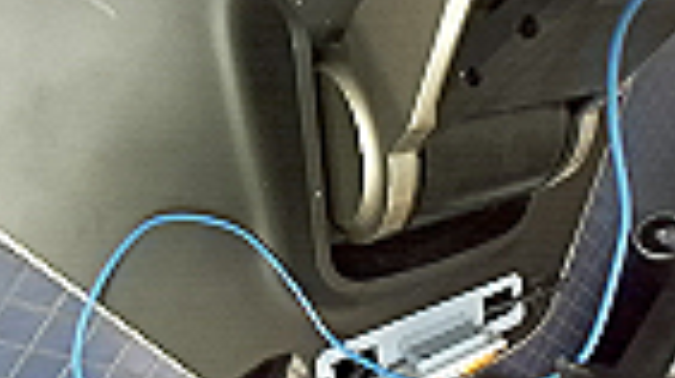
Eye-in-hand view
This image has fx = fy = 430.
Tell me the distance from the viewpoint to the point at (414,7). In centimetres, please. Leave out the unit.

19.9

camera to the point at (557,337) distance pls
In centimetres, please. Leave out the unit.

105.9

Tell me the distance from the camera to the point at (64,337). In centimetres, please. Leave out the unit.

54.3

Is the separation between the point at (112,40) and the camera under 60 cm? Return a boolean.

True

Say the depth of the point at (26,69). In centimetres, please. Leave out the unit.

22.9

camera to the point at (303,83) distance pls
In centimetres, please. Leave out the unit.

24.9

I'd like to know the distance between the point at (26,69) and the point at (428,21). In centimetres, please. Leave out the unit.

20.6

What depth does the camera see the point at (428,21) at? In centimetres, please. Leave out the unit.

19.5

